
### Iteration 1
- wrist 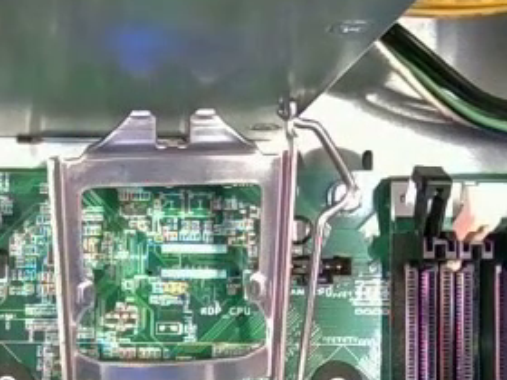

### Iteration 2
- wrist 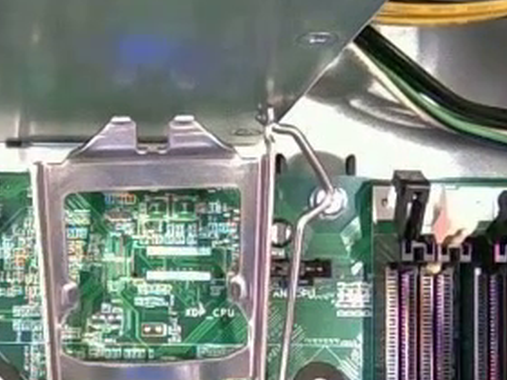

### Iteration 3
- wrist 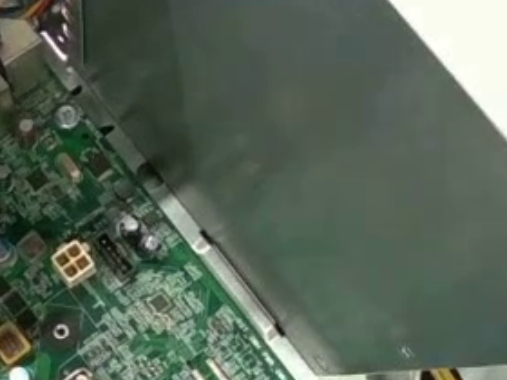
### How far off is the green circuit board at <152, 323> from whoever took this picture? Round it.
The green circuit board at <152, 323> appears at a camera distance of 0.22 metres.

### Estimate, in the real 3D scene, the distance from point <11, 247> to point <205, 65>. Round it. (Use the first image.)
In the real scene, point <11, 247> and point <205, 65> are separated by 0.07 metres, point to point.

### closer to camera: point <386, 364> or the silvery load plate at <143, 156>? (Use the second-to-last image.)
Between point <386, 364> and the silvery load plate at <143, 156>, the one that comes first in depth is the silvery load plate at <143, 156>.

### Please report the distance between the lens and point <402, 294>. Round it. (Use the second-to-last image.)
The camera sees point <402, 294> at a depth of 0.17 metres.

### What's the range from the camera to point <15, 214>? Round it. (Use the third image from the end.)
The distance between the lens and point <15, 214> is 0.16 metres.

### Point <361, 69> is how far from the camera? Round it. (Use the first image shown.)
Along the camera's viewing axis, point <361, 69> is 0.18 metres out.

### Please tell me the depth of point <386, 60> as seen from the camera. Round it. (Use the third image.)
The depth of point <386, 60> is 0.11 metres.

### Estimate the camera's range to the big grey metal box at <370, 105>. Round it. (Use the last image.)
Relative to the camera, the big grey metal box at <370, 105> sits at a depth of 0.12 metres.

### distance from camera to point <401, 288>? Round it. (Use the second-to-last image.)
In camera coordinates, point <401, 288> has a depth of 0.17 metres.

